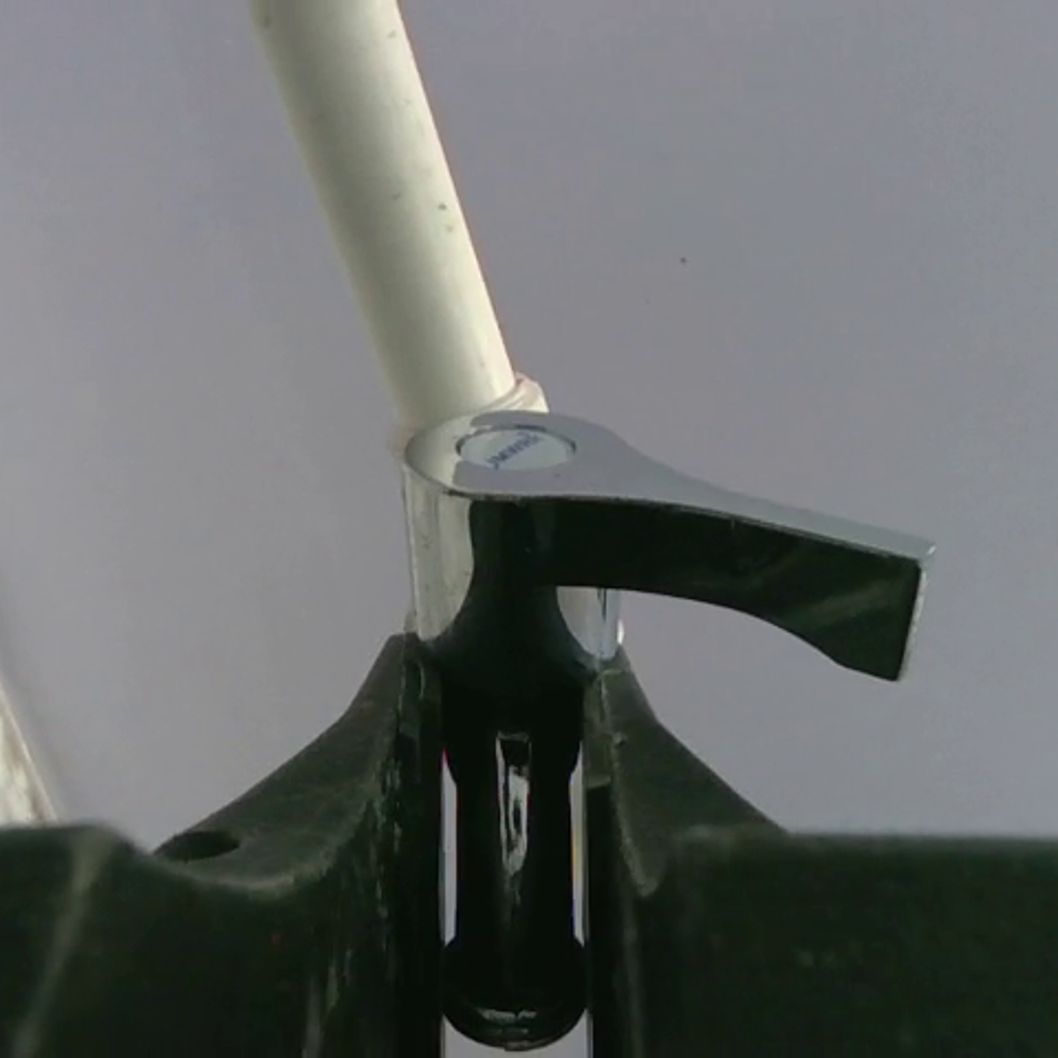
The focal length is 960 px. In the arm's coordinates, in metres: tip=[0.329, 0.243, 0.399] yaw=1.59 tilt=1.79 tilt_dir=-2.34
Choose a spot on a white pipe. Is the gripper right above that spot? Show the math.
White pipe: at (338, 45)
Spot straight below the gripper: left of the image
Gap right in the image ≈ -0.101 m (measured in the arm's xy plane; from this camera angle, the point appears right of the landing spot)
Gap up in the image ≈ 0.009 m
Image right, in the arm's axes = (cos(yaw), sin(yaw)) = (cos(1.59), sin(1.59)) = (-0.019, 1.000)
Image up, in the arm's axes = (-sin(yaw), cos(yaw)) = (-1.000, -0.019)
Move = gap right × image right + gap up × image up = -0.101 × (-0.019, 1.000) + 0.009 × (-1.000, -0.019) = (-0.007, -0.101) m
Goal = tip + move = (0.329, 0.243) + (-0.007, -0.101) = (0.322, 0.142) m
Distance to move = √((-0.007)² + (-0.101)²) = 0.101 m
Lined up (within 0.02 m)? 0.101 ≥ 0.02, so no
